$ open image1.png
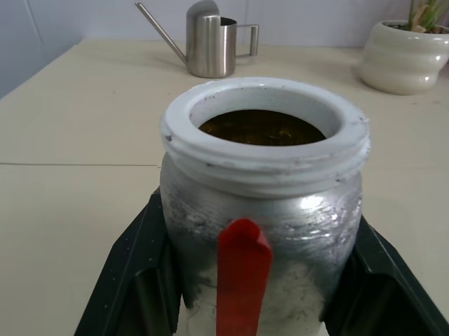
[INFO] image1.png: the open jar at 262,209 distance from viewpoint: 53mm.
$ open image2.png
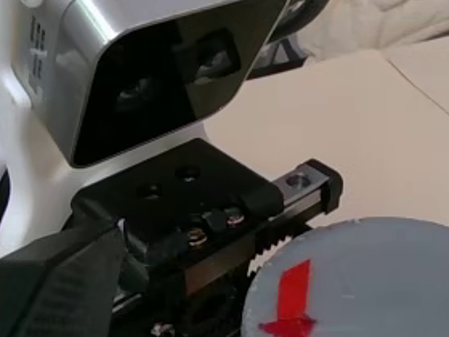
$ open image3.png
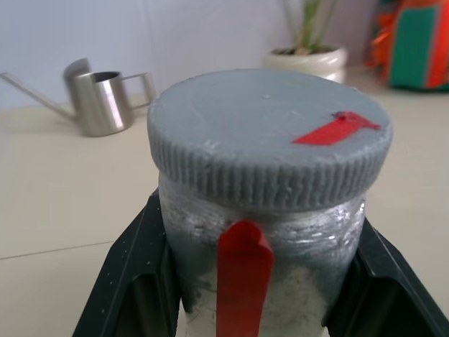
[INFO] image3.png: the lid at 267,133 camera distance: 54mm.
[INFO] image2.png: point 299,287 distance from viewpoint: 93mm.
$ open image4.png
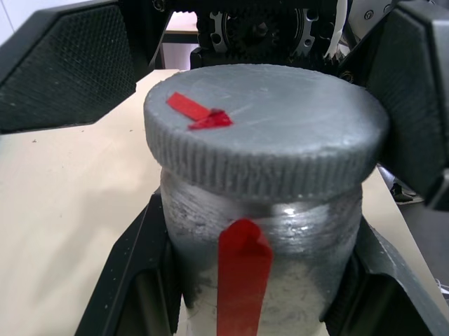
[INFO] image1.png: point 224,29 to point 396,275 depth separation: 334mm.
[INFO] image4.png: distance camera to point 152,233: 65mm.
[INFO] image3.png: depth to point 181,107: 60mm.
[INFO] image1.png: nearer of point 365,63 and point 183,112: Point 183,112.
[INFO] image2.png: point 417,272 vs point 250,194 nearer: Point 417,272.
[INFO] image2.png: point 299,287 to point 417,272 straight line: 18mm.
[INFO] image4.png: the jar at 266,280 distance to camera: 57mm.
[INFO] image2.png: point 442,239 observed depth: 99mm.
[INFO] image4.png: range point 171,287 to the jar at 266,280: 24mm.
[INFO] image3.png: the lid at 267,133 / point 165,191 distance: 24mm.
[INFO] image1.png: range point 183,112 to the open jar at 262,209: 27mm.
